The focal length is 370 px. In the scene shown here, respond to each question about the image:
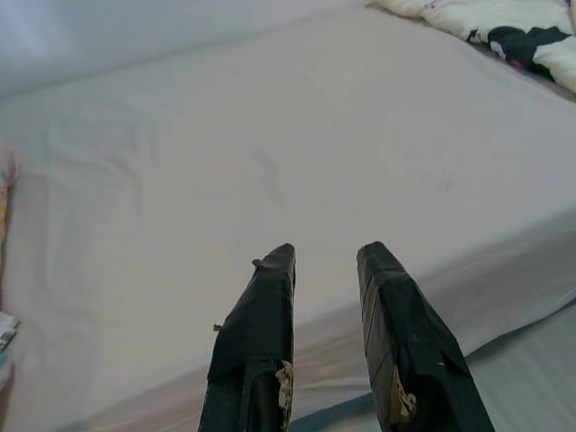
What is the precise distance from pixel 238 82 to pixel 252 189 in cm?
34.5

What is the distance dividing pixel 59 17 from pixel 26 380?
0.826 m

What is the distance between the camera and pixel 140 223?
559 mm

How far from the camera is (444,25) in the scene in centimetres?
84.5

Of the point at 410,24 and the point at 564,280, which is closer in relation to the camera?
the point at 564,280

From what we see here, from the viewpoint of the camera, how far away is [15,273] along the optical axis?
522mm

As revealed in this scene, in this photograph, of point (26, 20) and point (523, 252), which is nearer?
point (523, 252)

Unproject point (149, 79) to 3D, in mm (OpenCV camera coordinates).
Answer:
(-326, -321, 859)

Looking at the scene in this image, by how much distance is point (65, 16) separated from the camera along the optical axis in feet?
2.834

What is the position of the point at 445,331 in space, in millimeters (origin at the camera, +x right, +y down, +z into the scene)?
(29, 22, 69)

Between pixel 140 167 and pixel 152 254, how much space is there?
20.2 cm

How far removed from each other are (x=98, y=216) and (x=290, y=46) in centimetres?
60.1

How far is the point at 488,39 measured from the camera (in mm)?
745

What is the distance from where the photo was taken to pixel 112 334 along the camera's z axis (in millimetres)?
447

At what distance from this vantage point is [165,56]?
926 millimetres

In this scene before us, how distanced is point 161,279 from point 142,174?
8.94 inches

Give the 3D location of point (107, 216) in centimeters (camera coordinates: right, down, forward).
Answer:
(-28.3, 0.1, 57.6)

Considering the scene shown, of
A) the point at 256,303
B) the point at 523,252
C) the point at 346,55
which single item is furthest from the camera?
the point at 346,55

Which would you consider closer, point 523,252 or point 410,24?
point 523,252

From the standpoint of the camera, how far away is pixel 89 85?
2.859ft

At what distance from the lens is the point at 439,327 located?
0.069 m

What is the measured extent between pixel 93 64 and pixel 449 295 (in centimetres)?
97.8

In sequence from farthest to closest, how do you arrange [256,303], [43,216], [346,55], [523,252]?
[346,55] > [43,216] > [523,252] > [256,303]
